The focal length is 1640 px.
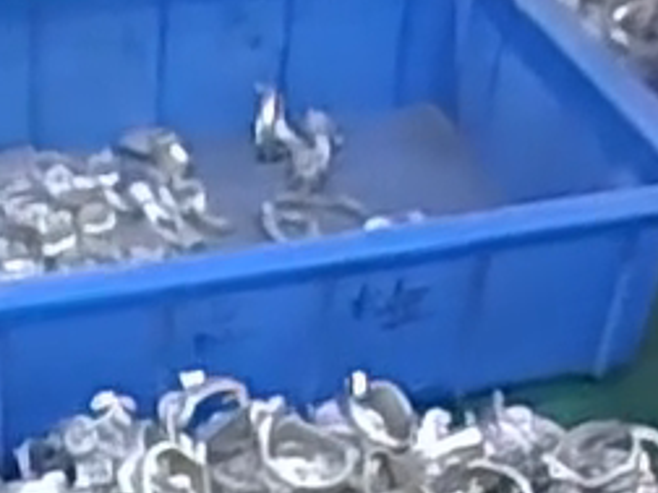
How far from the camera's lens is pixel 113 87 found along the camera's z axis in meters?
0.573

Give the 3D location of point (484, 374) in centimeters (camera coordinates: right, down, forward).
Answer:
(4.6, 3.8, 49.2)

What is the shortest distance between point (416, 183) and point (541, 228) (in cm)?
17.0

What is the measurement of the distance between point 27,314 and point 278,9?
7.99 inches

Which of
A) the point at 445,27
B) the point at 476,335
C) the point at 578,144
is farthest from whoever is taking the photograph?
the point at 445,27

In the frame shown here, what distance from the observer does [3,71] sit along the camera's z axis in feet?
1.817

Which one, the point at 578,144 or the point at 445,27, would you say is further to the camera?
the point at 445,27

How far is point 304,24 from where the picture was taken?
1.946ft

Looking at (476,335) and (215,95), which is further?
(215,95)

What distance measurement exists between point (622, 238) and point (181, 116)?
179mm

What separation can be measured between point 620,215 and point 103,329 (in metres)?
0.151

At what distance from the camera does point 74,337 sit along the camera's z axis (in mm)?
431

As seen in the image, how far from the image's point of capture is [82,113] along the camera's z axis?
1.878 ft

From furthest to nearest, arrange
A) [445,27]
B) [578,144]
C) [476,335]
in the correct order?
1. [445,27]
2. [578,144]
3. [476,335]

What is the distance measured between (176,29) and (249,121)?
0.043 meters

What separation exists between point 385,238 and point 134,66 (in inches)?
6.19

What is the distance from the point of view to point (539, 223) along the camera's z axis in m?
0.464

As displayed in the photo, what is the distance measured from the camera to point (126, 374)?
443 mm

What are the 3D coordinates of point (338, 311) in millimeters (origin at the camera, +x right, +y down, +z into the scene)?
(2, 18, 463)

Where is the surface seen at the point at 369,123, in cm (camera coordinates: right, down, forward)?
(1.5, -4.6, 62.4)

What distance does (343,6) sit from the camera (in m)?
0.594

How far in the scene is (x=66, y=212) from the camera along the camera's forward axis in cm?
54.4
